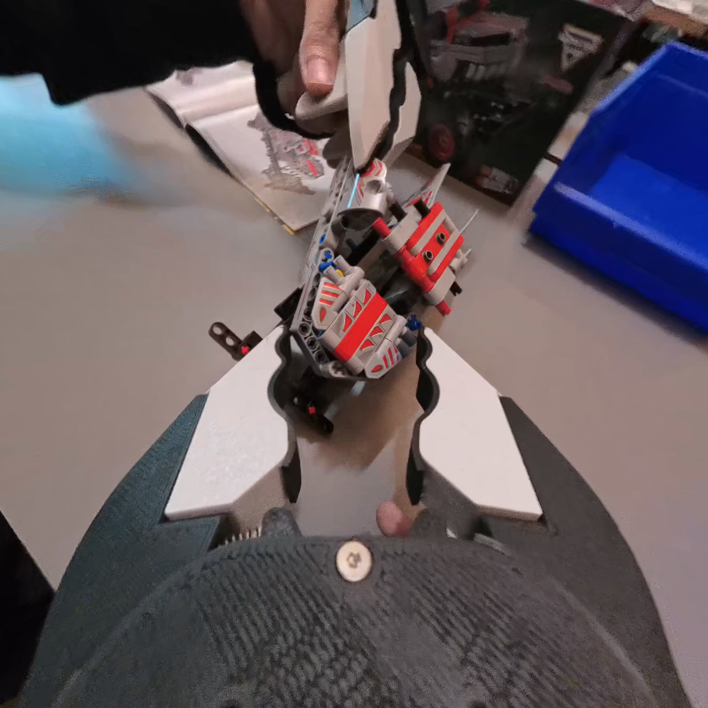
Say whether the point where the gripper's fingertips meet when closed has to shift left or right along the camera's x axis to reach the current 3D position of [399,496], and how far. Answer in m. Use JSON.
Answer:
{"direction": "right", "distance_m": 0.026}

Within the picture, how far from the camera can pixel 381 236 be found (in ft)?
0.464

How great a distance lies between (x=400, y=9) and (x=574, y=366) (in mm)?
257

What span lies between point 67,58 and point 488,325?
14.28 inches

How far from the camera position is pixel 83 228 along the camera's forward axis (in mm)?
237

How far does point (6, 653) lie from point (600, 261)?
1.841ft

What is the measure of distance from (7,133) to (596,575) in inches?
19.55

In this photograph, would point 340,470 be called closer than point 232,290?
Yes

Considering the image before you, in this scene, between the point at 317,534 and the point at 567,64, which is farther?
the point at 567,64

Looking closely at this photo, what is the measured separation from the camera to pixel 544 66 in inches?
9.34

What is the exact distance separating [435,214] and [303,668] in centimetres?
17.4

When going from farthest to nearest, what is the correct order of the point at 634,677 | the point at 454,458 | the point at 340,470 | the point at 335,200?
the point at 340,470 → the point at 335,200 → the point at 454,458 → the point at 634,677

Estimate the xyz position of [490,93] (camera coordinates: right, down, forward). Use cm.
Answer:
(12.3, -23.5, 26.7)

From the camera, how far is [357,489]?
16.9cm

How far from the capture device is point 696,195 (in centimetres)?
37.7

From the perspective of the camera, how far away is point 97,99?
32.4cm

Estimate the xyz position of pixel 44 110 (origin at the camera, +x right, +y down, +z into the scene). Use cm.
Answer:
(-31.5, -24.8, 30.2)

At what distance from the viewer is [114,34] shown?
0.664 feet

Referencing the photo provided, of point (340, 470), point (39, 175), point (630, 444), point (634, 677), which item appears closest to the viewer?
point (634, 677)

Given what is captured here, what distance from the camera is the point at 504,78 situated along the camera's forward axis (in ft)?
0.838

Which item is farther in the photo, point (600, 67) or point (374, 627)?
point (600, 67)

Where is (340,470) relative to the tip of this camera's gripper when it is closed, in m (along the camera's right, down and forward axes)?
(-0.008, 0.082, 0.020)

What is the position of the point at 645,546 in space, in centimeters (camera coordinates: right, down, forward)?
(16.8, 11.1, 17.1)

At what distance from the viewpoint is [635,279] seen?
264 millimetres

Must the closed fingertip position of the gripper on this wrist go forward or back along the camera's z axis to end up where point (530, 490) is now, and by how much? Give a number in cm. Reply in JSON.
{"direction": "back", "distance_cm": 8.8}

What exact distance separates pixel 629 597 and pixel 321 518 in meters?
0.137

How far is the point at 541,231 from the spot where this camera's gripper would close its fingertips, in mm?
258
